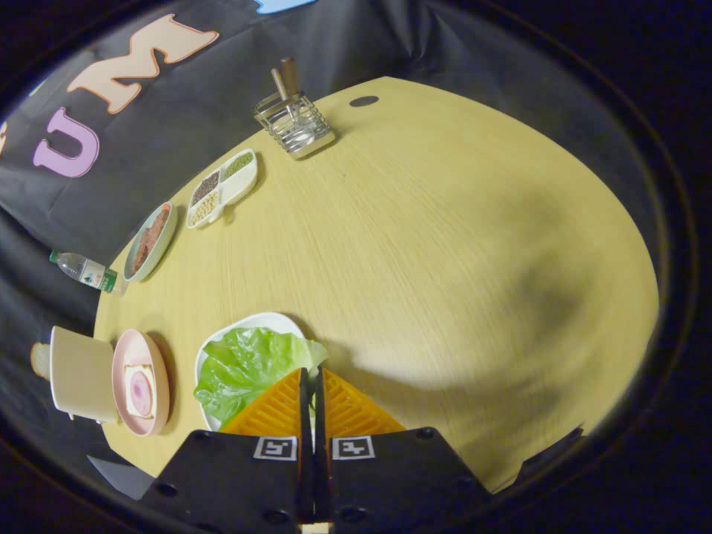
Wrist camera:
**distance from camera to the spot at pixel (459, 137)? No need to be exact. Tell me briefly.**
23 centimeters from the camera.

**Can you tell how far the spot at pixel (225, 354) is from the camera? No need to be exact. Answer in a sentence.**
It's 16 centimeters away.

**Range to the spot at pixel (220, 313)? No need to be exact. Tell me briefly.**
Around 23 centimeters.

**The spot at pixel (220, 313) and the spot at pixel (459, 137): distance? No need to be exact. Tell me briefly.**
approx 36 centimeters

**Does the spot at pixel (371, 379) lie beyond 30 centimeters of the camera? Reply YES or NO.**
NO

**How far does the camera sit from the spot at pixel (512, 264)? No need to be exact. Answer in a sentence.**
It's about 15 centimeters away.

**Estimate the distance that separates the spot at pixel (225, 354) and the spot at pixel (225, 195). No need to be exact. Tell me briefly.**
Straight line: 28 centimeters.

**Tell me how far it is between the spot at pixel (371, 379) and the spot at pixel (512, 264). No need to be exact. Tell me briefly.**
Looks like 14 centimeters.

